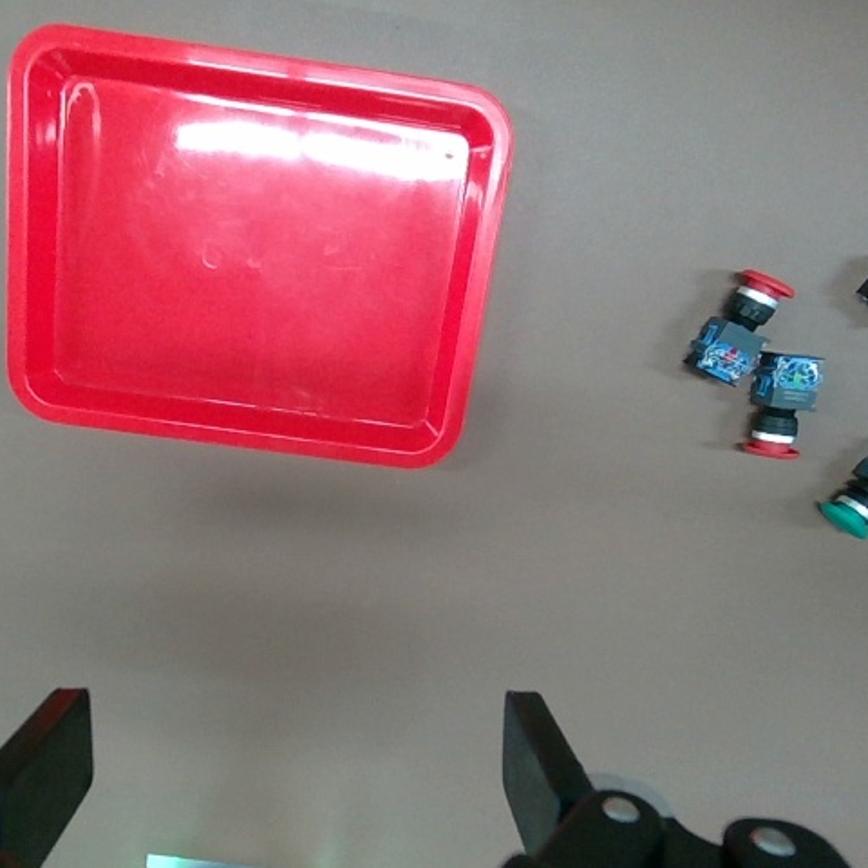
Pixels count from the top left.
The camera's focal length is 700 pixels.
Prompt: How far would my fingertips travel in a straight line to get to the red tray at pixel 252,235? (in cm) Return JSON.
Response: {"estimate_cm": 40.3}

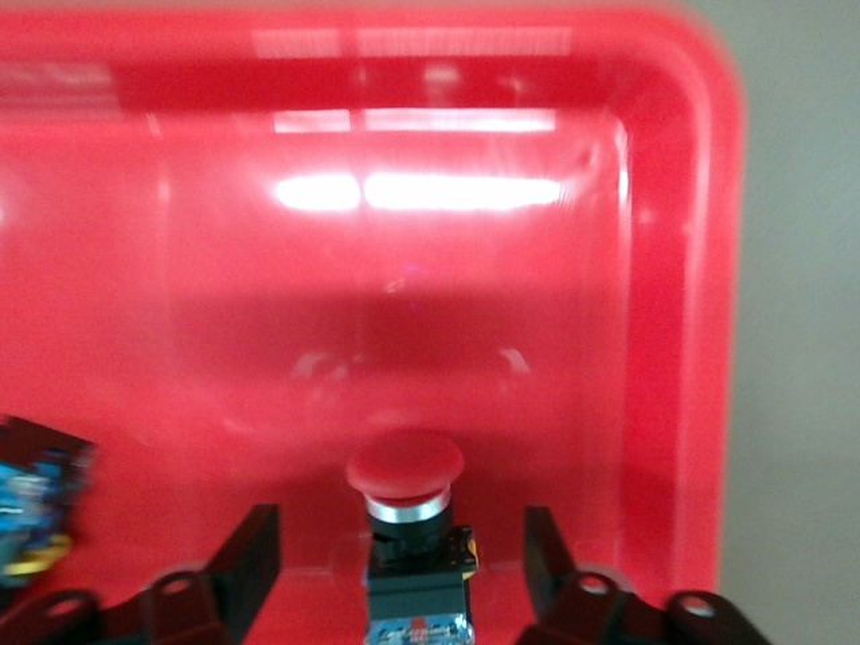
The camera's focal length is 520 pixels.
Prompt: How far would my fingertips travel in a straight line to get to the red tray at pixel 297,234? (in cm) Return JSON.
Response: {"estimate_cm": 10.2}

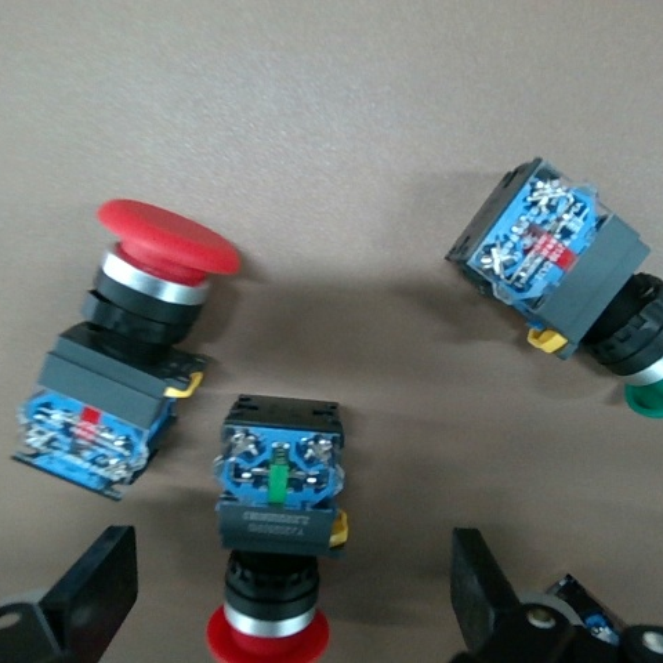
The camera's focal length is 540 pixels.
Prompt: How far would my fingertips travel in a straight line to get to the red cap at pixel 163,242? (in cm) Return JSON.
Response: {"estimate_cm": 9.6}

